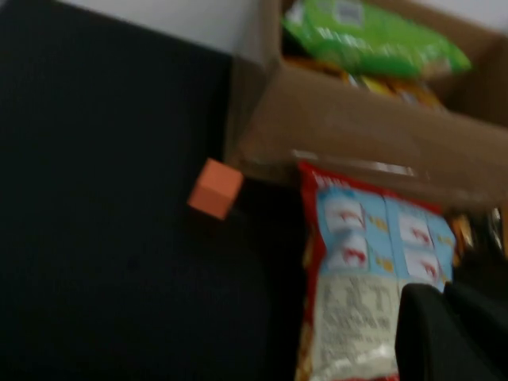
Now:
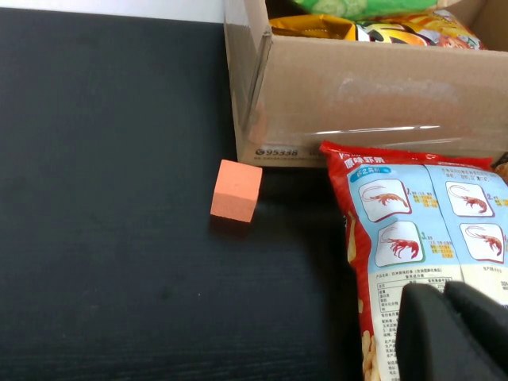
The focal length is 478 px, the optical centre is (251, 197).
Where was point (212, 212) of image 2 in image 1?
[189, 202]
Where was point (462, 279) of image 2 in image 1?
[397, 289]
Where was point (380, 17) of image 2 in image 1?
[370, 73]
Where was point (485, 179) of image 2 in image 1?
[431, 219]
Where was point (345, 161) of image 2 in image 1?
[317, 180]
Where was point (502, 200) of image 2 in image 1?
[442, 238]
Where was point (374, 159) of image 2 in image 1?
[342, 183]
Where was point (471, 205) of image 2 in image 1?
[416, 235]
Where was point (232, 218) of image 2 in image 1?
[208, 212]
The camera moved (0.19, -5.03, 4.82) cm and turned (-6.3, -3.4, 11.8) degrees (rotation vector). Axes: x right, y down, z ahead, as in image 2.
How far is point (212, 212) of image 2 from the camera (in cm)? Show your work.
Same point in image 1: (189, 202)
Lens distortion: small
Corrected for the turn = (189, 202) rotated by (6.3, 3.4, -11.8) degrees = (214, 159)
Disparity in y = 159 - 212 = -53 px
Pixels from centre = 159 - 197 = -38 px
Depth = (focal length * move down - pixels from centre * move ahead) / disparity = (478 * (-5.03) - (-38) * 4.82) / (-53) = (-2404.34 - (-183.16)) / (-53) = -2221.18 / (-53) = 41.9 cm
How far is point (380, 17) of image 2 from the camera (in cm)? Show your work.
Same point in image 1: (370, 73)
Lens distortion: small
Corrected for the turn = (370, 73) rotated by (6.3, 3.4, -11.8) degrees = (370, -13)
Disparity in y = -13 - 17 = -30 px
Pixels from centre = -13 - 197 = -210 px
Depth = (focal length * move down - pixels from centre * move ahead) / disparity = (478 * (-5.03) - (-210) * 4.82) / (-30) = (-2404.34 - (-1012.2)) / (-30) = -1392.14 / (-30) = 46.4 cm
